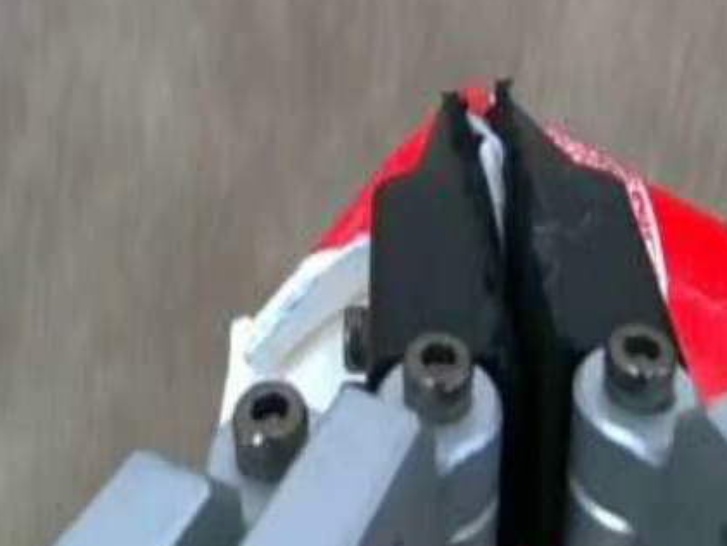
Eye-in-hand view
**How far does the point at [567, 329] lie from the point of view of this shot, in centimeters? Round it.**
10

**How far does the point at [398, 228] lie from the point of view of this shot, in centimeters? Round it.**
11

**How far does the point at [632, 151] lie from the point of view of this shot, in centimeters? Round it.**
42

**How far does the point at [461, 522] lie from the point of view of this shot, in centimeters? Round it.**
9

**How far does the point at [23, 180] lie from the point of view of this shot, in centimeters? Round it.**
37

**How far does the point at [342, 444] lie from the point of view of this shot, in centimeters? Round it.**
8

